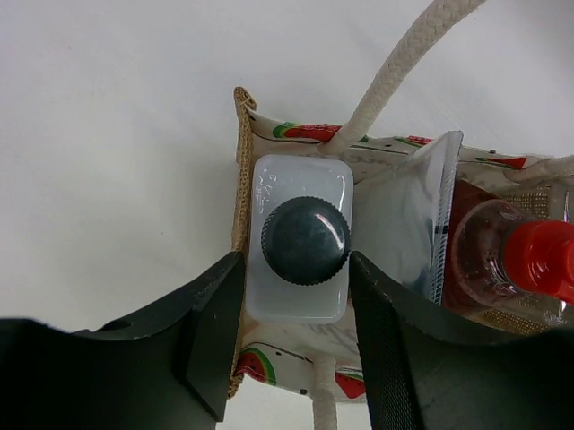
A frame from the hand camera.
> Pixel <248, 244> vs pixel <420, 41>: is the first one nearer the camera? Yes or no?
No
> Which of the two, pixel <543, 176> or the point located at <404, 233>, is further from the camera?
Pixel <543, 176>
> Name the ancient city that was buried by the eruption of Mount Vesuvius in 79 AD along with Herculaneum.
Pompeii was buried by that eruption.
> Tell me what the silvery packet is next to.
The silvery packet is in the bag, between the white container with the dark cap and the red-capped bottle.
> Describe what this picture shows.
A black two-fingered gripper reaches over an open bag with rope handles and a chili pepper print, which holds a dark-capped white container, a silvery packet and a bottle with a red cap, all on a white surface.
> What distance separates pixel <266, 207> from the camera?
0.150 m
